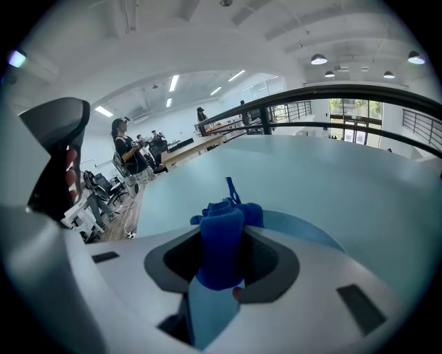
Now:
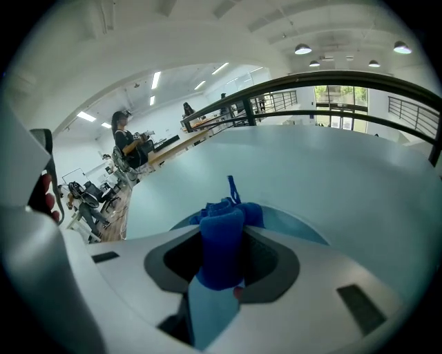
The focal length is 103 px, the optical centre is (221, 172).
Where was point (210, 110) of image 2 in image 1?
[224, 117]
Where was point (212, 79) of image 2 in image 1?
[228, 86]
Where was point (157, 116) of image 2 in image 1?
[173, 118]
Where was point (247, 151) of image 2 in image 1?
[259, 159]
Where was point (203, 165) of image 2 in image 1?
[215, 169]
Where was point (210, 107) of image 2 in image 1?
[224, 114]
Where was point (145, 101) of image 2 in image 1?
[162, 103]
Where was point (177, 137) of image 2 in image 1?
[191, 140]
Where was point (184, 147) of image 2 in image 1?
[196, 151]
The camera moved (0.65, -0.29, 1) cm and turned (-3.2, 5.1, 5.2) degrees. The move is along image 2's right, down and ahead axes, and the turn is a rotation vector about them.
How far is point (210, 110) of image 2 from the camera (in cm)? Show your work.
In image 1: (224, 117)
Lens distortion: too large to triangulate
Depth ≈ 119.1 cm
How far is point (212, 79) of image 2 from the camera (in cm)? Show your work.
In image 1: (228, 86)
Lens distortion: too large to triangulate
Depth ≈ 505.2 cm
